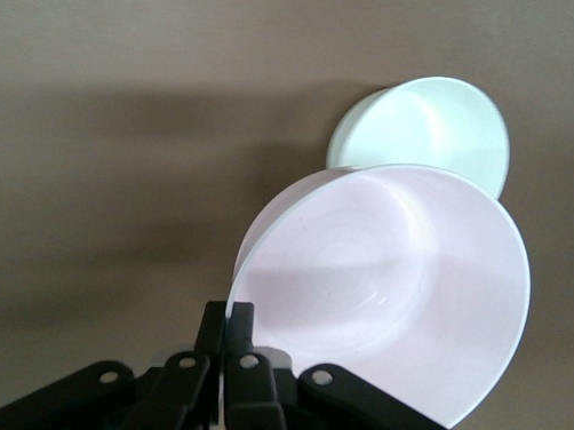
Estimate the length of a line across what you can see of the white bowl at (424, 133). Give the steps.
Real size: about 11.6 cm
Edges: (345, 115), (509, 144)
Size in the image = sqrt((509 - 345)^2 + (144 - 115)^2) = 167 px
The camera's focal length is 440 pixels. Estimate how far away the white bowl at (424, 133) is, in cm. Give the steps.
Distance = focal length * real size / size in the image = 440 * 11.6 / 167 = 30.6 cm
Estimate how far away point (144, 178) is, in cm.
28.1
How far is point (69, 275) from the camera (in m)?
0.29
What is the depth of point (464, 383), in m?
0.18
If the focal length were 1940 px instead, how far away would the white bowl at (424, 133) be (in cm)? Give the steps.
Distance = focal length * real size / size in the image = 1940 * 11.6 / 167 = 134.8 cm
